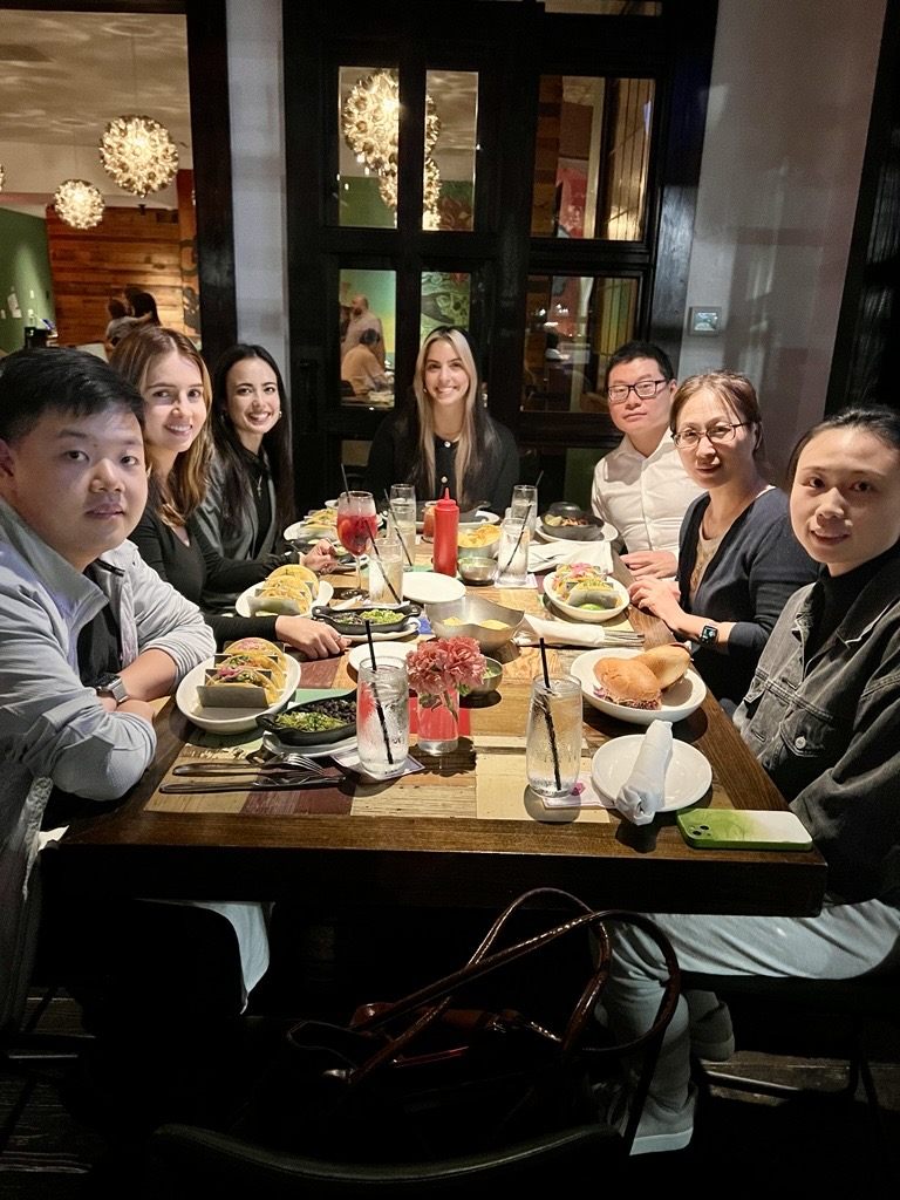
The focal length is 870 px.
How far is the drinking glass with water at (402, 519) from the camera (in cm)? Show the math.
Opposite edges: (409, 484), (409, 565)
Physical size ~ 22.2 cm
Apparent size = 565 - 484 = 81 px
Depth = focal length * physical size / apparent size = 870 * 22.2 / 81 = 238.4 cm
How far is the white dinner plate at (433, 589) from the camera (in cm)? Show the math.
Opposite edges: (401, 587), (465, 589)
Physical size ~ 15.5 cm
Apparent size = sqrt((465 - 401)**2 + (589 - 587)**2) = 64 px
Depth = focal length * physical size / apparent size = 870 * 15.5 / 64 = 210.7 cm
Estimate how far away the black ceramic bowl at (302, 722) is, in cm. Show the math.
Opposite edges: (260, 724), (356, 703)
Physical size ~ 14.8 cm
Apparent size = sqrt((356 - 260)**2 + (724 - 703)**2) = 98 px
Depth = focal length * physical size / apparent size = 870 * 14.8 / 98 = 131.4 cm
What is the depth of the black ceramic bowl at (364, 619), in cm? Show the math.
Opposite edges: (313, 616), (417, 615)
Physical size ~ 22.1 cm
Apparent size = sqrt((417 - 313)**2 + (616 - 615)**2) = 104 px
Depth = focal length * physical size / apparent size = 870 * 22.1 / 104 = 184.9 cm
